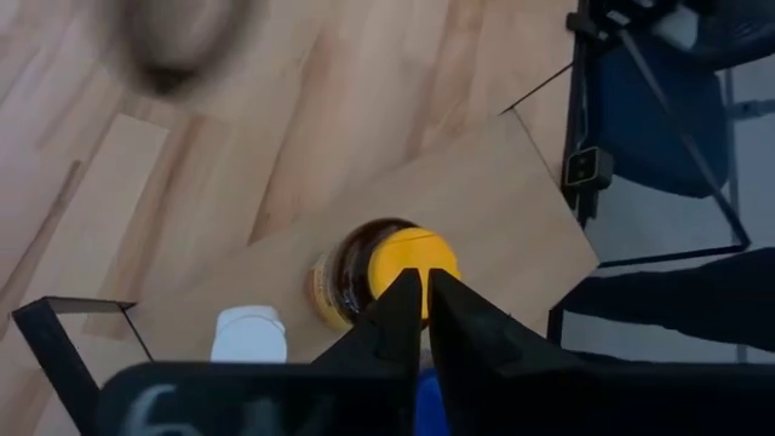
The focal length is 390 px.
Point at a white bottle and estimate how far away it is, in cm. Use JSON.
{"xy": [248, 343], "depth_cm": 21.2}
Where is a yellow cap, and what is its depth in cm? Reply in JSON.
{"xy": [413, 248], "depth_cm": 20.4}
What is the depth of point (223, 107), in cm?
36.3
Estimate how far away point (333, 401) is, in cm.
3.5
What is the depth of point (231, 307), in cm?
28.9
